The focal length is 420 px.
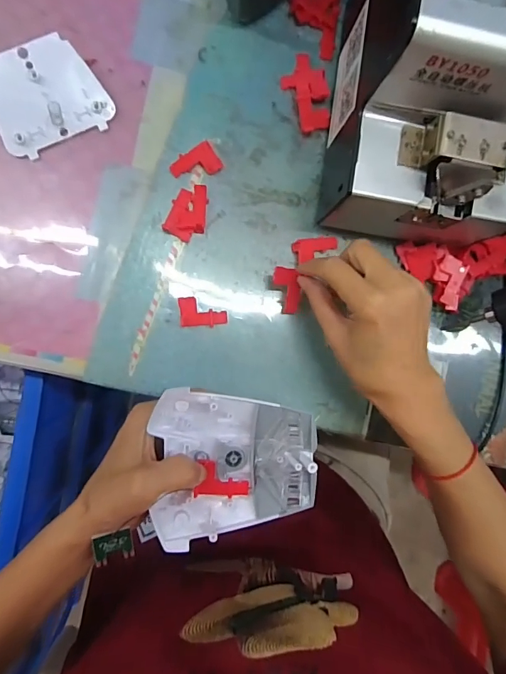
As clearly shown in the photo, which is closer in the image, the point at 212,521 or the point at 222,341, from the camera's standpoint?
the point at 212,521

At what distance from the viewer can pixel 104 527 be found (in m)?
0.263

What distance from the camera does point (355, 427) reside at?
349 millimetres

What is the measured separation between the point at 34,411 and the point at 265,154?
30.4 centimetres

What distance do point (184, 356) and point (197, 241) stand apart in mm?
92

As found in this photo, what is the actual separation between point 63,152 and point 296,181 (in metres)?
0.182

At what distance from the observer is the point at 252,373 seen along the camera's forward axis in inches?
13.38

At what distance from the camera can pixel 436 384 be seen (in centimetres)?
28.3

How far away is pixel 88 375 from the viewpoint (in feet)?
1.062

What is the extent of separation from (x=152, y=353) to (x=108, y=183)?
5.30 inches

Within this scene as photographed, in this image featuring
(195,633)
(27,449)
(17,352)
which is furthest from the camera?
(27,449)

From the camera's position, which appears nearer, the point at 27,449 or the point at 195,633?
the point at 195,633

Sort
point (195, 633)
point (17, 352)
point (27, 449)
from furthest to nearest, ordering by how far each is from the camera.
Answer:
point (27, 449) > point (17, 352) > point (195, 633)

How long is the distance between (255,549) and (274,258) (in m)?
0.262

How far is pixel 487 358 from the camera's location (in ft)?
1.187

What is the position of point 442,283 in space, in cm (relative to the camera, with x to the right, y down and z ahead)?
(15.6, -4.4, 34.4)

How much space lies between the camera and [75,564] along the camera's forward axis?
0.280 metres

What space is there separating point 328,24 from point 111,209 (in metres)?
0.229

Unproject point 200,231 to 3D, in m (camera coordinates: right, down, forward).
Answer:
(-0.041, -0.081, 0.324)

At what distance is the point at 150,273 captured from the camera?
32.7cm

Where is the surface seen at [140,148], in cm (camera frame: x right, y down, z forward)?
(-8.7, -14.7, 32.6)

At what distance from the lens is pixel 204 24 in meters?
0.332

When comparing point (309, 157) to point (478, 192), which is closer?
point (478, 192)
